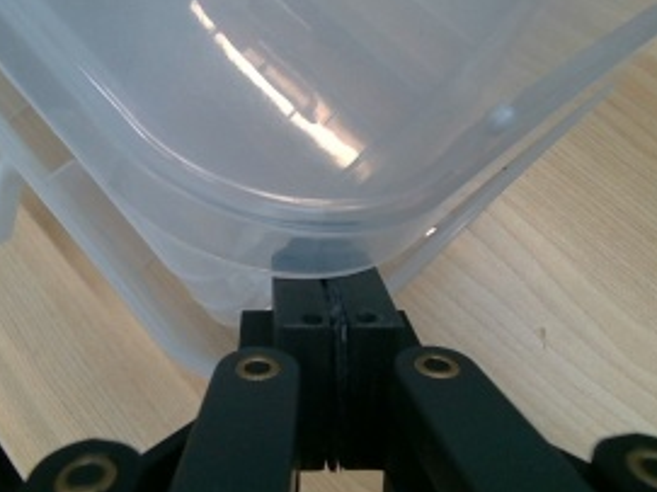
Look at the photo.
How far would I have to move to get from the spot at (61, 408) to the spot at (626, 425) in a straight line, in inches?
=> about 9.9 inches
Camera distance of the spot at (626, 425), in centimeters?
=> about 24.5 centimeters
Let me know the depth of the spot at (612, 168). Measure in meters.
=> about 0.287 meters
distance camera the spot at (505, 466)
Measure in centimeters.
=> about 5.5 centimeters
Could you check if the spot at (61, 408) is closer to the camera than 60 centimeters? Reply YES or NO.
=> YES
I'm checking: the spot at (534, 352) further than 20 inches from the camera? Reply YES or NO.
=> NO
